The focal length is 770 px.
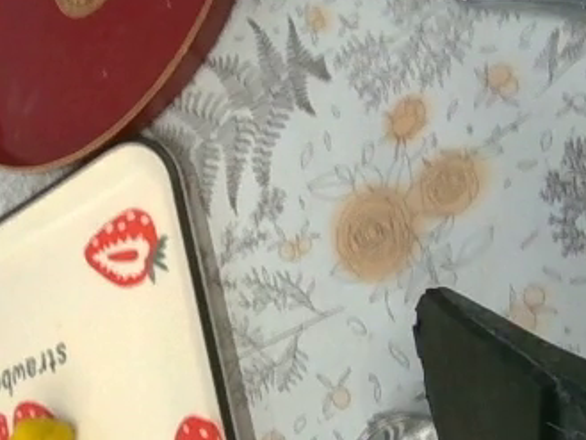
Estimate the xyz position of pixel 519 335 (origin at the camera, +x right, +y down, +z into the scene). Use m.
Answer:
(0.033, 0.017, 0.120)

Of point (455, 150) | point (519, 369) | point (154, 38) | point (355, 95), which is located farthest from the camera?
point (154, 38)

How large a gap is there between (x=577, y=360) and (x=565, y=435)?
1.9 cm

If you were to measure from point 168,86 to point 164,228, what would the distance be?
0.266 ft

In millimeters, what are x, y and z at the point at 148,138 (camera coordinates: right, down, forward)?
(-85, -48, 446)

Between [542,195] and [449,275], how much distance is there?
0.166 feet

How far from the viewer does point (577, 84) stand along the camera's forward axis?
0.328 metres

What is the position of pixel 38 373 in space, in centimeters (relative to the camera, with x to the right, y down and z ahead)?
(-16.1, 9.6, 47.0)

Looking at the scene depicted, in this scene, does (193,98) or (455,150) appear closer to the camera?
(455,150)

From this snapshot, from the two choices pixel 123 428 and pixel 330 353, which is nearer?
pixel 330 353

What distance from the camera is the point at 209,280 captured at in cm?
41.3

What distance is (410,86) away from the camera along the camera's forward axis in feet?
1.213

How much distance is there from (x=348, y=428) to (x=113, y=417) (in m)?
0.148

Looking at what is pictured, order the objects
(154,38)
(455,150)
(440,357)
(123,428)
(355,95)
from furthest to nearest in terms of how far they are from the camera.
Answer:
1. (154,38)
2. (123,428)
3. (355,95)
4. (455,150)
5. (440,357)

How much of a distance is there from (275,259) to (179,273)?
2.44 inches

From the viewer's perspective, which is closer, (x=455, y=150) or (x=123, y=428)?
(x=455, y=150)

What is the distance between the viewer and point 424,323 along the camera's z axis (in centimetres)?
15.1

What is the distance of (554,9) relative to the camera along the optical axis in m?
0.339

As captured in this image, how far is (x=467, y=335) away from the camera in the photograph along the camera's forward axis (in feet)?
0.415

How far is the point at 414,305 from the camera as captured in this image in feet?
1.143

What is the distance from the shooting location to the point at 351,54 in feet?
1.280

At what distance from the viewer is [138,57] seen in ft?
1.544

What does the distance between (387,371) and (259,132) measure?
144 millimetres
